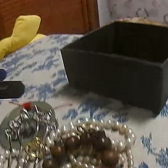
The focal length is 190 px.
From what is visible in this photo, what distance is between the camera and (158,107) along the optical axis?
0.585 feet

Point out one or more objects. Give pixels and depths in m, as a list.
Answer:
- black square box [128,69]: 0.179 m

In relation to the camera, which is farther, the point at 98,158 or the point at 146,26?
the point at 146,26

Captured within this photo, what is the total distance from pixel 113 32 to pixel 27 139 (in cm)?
21.0

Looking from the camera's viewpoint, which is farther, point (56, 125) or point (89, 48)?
point (89, 48)

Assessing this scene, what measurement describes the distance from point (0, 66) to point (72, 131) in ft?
1.022

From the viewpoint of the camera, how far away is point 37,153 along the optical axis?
0.543 ft

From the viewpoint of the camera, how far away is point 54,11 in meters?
1.156

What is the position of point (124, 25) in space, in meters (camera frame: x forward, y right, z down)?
(0.292, 0.061, -0.097)

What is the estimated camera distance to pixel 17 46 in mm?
701

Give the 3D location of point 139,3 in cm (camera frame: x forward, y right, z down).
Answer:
(201.4, 58.4, -97.1)

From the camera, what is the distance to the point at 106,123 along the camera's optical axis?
18.1 cm

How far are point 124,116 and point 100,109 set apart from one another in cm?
3.0

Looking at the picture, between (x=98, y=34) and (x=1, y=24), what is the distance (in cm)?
78.7

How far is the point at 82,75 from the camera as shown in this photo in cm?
23.0

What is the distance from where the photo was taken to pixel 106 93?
219 mm

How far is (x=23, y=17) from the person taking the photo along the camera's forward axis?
0.686 m
